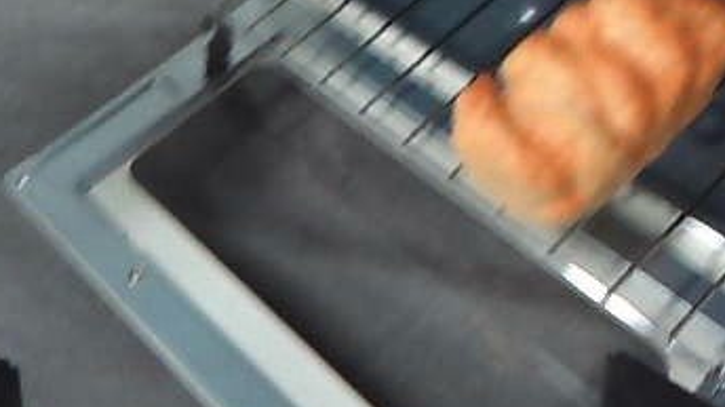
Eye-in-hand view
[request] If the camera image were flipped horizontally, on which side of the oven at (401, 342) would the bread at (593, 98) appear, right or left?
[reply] left
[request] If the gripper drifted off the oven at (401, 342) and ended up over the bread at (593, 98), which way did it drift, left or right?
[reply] right
